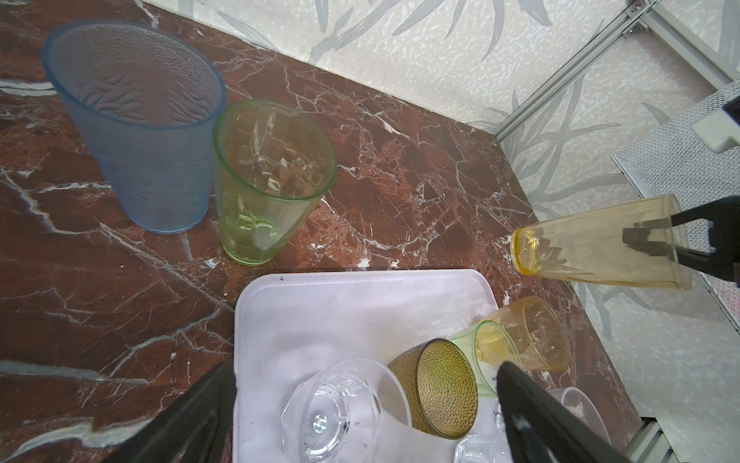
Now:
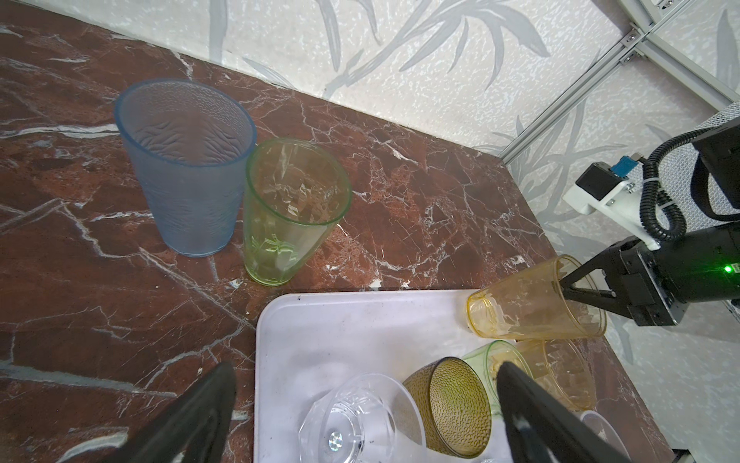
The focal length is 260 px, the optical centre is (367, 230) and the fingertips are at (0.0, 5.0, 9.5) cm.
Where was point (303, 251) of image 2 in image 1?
[284, 229]
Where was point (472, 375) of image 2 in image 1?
[460, 356]
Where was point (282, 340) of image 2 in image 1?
[264, 322]
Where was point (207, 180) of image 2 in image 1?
[167, 145]
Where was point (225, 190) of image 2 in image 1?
[191, 158]
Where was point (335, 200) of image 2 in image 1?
[318, 172]
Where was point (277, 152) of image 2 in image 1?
[253, 118]
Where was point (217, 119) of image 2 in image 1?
[181, 75]
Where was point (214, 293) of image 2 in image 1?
[188, 273]
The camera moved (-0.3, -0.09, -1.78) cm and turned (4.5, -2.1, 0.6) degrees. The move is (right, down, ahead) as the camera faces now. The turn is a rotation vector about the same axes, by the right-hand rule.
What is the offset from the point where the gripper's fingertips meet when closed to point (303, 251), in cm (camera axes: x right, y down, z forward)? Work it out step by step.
In image 1: (284, 229)
Lens distortion: small
With the camera's turn undone = (284, 229) rotated by (-4.5, 2.1, -0.6) degrees = (294, 250)
Disparity in x = 294 − 303 = -9 px, too small to triangulate
Depth by eye ≈ 22.7 cm
Right of the camera = (x − centre x) × depth / focal length = (303 − 367) × 22.7 / 260 = -5.6 cm
Down from the camera = (y − centre y) × depth / focal length = (251 − 230) × 22.7 / 260 = 1.8 cm
From the fingertips = (right, down, depth) − fingertips = (-5.6, 1.8, 22.7) − (0.0, 5.0, 9.5) = (-5.6, -3.2, 13.2) cm
Is that point where the fingertips would close? no
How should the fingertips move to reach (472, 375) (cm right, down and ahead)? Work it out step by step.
In image 1: (460, 356)
Lens distortion: small
With the camera's turn undone = (460, 356) rotated by (-4.5, 2.1, -0.6) degrees = (477, 383)
Disparity in y = 383 − 375 = 8 px, too small to triangulate
Depth by eye ≈ 25.8 cm
Right of the camera ≈ 10.4 cm
Down from the camera ≈ 13.5 cm
From the fingertips = (right, down, depth) − fingertips = (10.4, 13.5, 25.8) − (0.0, 5.0, 9.5) = (10.4, 8.5, 16.3) cm
Is that point where the fingertips would close? no
